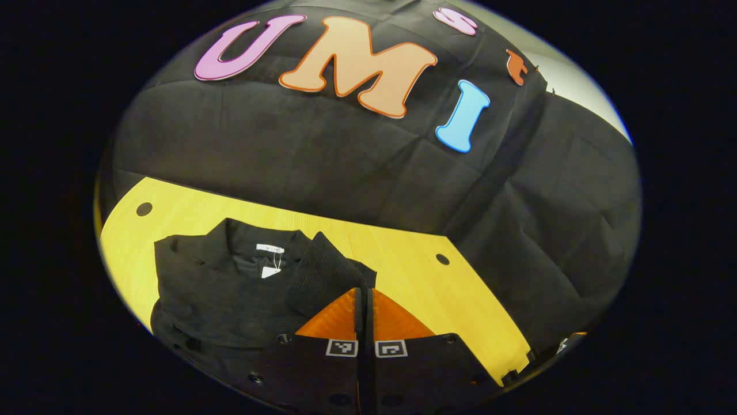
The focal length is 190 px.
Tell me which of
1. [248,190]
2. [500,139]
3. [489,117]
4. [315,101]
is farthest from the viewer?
[500,139]

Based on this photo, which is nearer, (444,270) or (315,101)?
(315,101)

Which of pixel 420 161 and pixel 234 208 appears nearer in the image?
pixel 234 208

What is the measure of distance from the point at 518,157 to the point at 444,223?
1.619 ft

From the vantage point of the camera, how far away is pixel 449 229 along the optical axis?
71.6cm

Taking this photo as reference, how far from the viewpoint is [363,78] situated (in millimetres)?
331

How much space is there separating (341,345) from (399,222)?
0.585 m

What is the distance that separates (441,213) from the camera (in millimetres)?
675

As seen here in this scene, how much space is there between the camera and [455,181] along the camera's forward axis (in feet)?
1.991

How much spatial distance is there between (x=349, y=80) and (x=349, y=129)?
5.77 inches

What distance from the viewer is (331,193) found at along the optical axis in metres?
0.489

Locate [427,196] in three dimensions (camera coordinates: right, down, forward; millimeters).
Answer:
(204, -50, 603)

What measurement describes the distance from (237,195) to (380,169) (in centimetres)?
40.9

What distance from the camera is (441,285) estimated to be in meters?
0.383

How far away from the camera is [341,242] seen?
16.03 inches

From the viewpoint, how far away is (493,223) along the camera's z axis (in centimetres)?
60.8

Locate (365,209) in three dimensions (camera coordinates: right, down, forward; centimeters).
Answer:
(-0.9, -0.1, 55.6)

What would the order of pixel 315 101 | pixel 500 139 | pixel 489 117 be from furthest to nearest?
1. pixel 500 139
2. pixel 489 117
3. pixel 315 101

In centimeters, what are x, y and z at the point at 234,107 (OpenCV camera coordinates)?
(-32.2, -27.9, 27.9)

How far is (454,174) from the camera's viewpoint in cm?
58.6

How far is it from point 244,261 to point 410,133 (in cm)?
51.4

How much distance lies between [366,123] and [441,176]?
1.063 ft

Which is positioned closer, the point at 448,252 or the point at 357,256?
the point at 357,256
